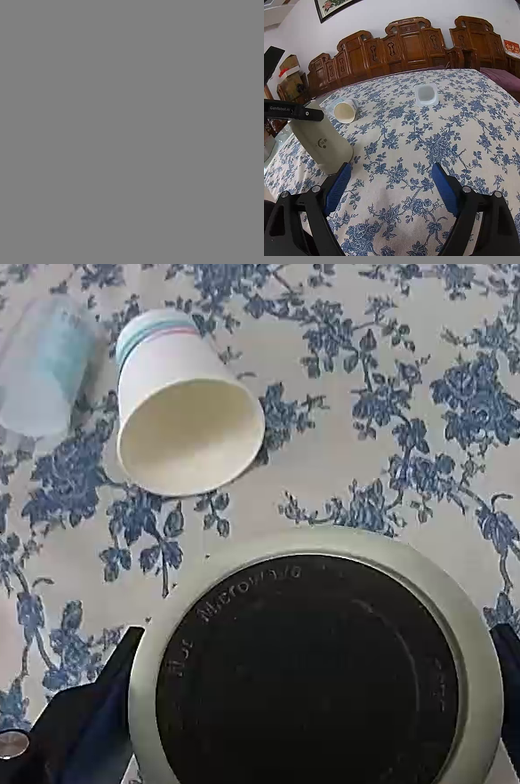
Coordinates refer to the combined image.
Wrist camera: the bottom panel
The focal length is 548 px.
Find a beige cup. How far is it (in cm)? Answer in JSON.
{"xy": [314, 706], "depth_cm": 8.8}
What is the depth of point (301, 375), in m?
0.316
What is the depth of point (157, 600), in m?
0.244
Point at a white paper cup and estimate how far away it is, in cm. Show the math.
Location: (181, 413)
Edge pixels: (117, 402), (261, 405)
Span in the image = √((261 − 117)² + (405 − 402)²) = 144 px
Real span ≈ 6.6 cm
Depth = focal length × real span ÷ span in the image = 548 × 6.6 ÷ 144 = 25.1 cm
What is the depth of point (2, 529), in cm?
26.5
